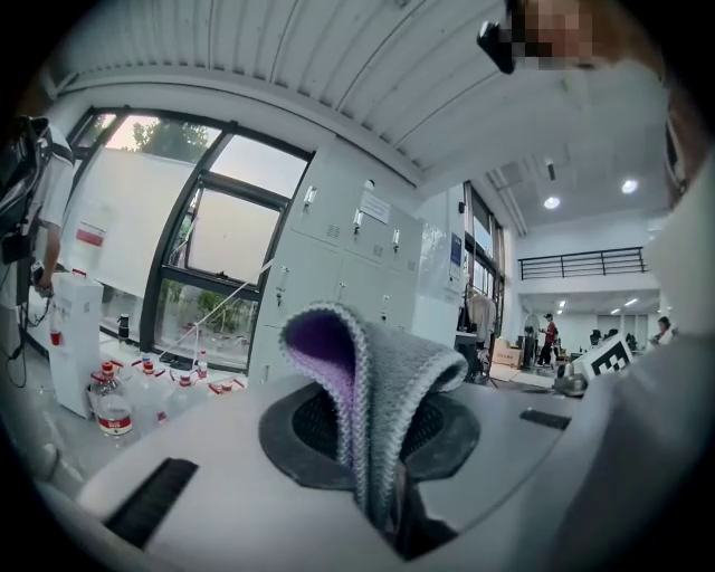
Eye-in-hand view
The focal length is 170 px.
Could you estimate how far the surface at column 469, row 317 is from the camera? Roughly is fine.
roughly 2400 mm

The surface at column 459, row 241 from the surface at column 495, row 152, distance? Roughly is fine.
roughly 1551 mm

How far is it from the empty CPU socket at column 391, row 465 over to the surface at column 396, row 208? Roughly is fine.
This image doesn't seem to have an empty CPU socket in it.

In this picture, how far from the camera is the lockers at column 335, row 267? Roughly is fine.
roughly 844 mm

